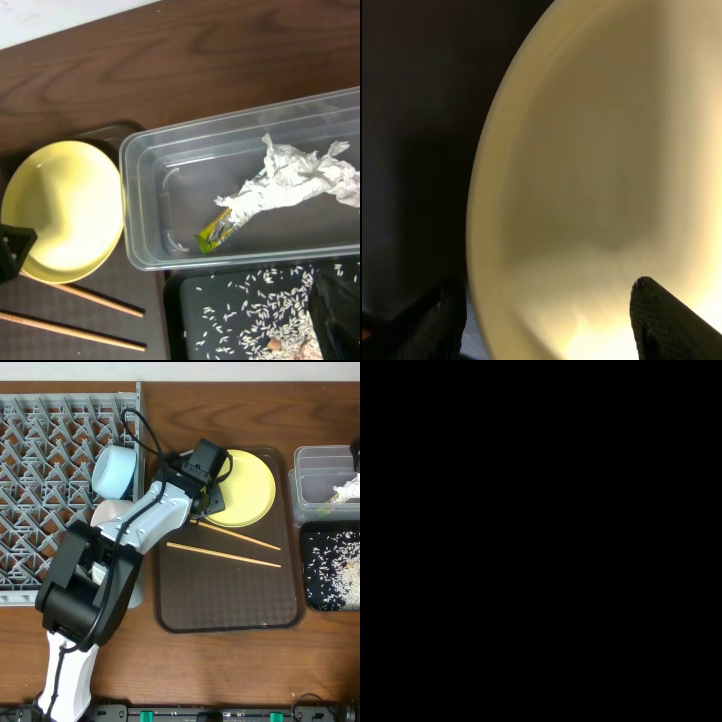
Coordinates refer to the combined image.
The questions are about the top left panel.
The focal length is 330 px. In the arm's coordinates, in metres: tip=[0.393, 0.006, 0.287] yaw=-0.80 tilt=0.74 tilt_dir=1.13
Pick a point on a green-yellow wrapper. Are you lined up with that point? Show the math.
Green-yellow wrapper: at (221, 229)
Where the gripper would land if lowered straight down: (226, 272)
Offset right in the image ≈ 0.000 m
Offset up in the image ≈ 0.043 m
Image right, in the arm's axes = (cos(yaw), sin(yaw)) = (cos(-0.80), sin(-0.80)) = (0.697, -0.717)
Image up, in the arm's axes = (-sin(yaw), cos(yaw)) = (0.717, 0.697)
Move = offset right × image right + offset up × image up = 0.000 × (0.697, -0.717) + 0.043 × (0.717, 0.697) = (0.031, 0.030) m
Target = tip + move = (0.393, 0.006) + (0.031, 0.030) = (0.424, 0.036) m
Distance to move = √(0.031² + 0.030²) = 0.043 m
Lined up (within 0.02 m)? 0.043 ≥ 0.02, so no
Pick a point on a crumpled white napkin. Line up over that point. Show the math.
Crumpled white napkin: at (298, 175)
Where the gripper would land if lowered straight down: (226, 272)
Offset right in the image ≈ 0.078 m
Offset up in the image ≈ 0.092 m
Image right, in the arm's axes = (cos(yaw), sin(yaw)) = (cos(-0.80), sin(-0.80)) = (0.697, -0.717)
Image up, in the arm's axes = (-sin(yaw), cos(yaw)) = (0.717, 0.697)
Move = offset right × image right + offset up × image up = 0.078 × (0.697, -0.717) + 0.092 × (0.717, 0.697) = (0.120, 0.008) m
Target = tip + move = (0.393, 0.006) + (0.120, 0.008) = (0.513, 0.014) m
Distance to move = √(0.120² + 0.008²) = 0.120 m
Lined up before moving (within 0.02 m)? 0.120 ≥ 0.02, so no
